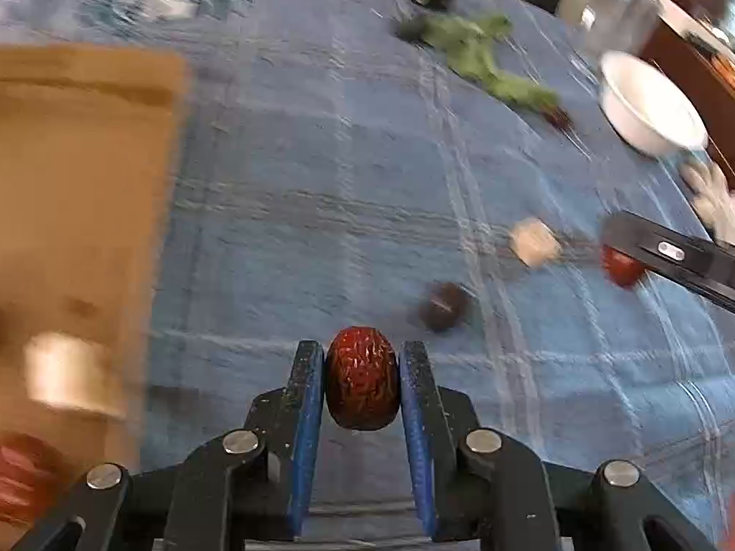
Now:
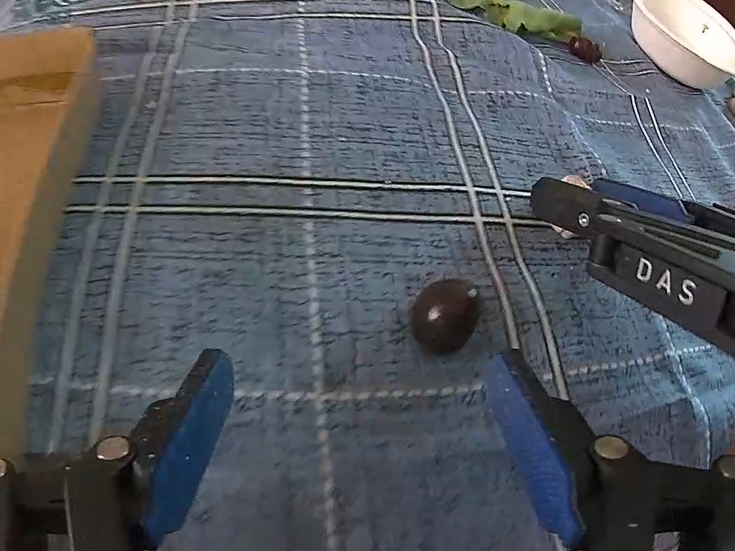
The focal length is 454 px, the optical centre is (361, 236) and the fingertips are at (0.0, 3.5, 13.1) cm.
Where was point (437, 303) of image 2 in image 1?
[438, 299]
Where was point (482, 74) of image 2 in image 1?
[475, 134]
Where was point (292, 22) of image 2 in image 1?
[327, 72]
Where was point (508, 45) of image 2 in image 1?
[496, 111]
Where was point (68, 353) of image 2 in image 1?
[169, 311]
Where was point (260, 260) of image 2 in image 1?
[310, 256]
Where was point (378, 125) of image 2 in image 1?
[395, 167]
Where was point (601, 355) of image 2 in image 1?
[552, 349]
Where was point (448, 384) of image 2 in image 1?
[445, 354]
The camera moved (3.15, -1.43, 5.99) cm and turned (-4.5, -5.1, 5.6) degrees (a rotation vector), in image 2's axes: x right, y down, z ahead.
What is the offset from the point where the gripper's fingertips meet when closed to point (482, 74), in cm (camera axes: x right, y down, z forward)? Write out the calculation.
Match in image 1: (475, 134)
Lens distortion: too large to triangulate
Estimated depth ≈ 23.8 cm
Right of the camera ≈ 6.8 cm
Down from the camera ≈ -9.1 cm
From the fingertips = (right, down, depth) − fingertips = (6.8, -9.1, 23.8) − (0.0, 3.5, 13.1) = (6.8, -12.6, 10.7) cm
Is that point where the fingertips would close? no
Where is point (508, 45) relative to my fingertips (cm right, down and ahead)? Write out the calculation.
Match in image 1: (496, 111)
Lens distortion: too large to triangulate
Estimated depth ≈ 26.0 cm
Right of the camera ≈ 9.3 cm
Down from the camera ≈ -12.1 cm
From the fingertips = (right, down, depth) − fingertips = (9.3, -12.1, 26.0) − (0.0, 3.5, 13.1) = (9.3, -15.6, 12.9) cm
Is that point where the fingertips would close? no
